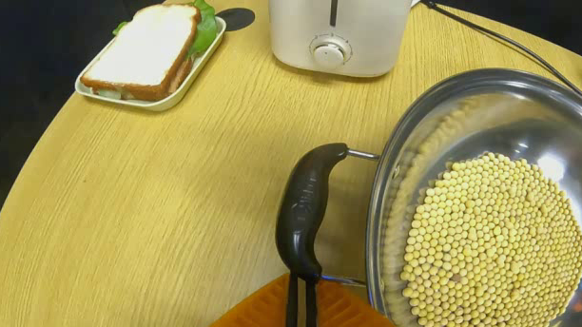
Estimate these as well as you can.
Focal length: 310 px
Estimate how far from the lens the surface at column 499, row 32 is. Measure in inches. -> 11.9in or so.
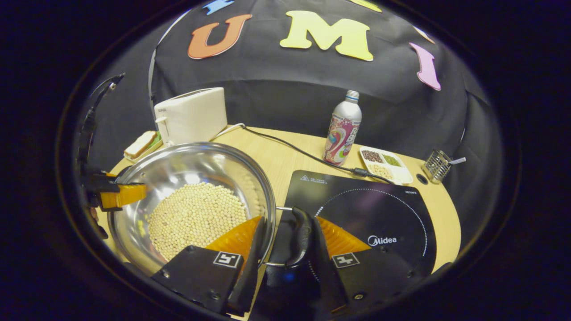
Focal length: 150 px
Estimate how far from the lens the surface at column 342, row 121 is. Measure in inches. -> 10.7in or so.
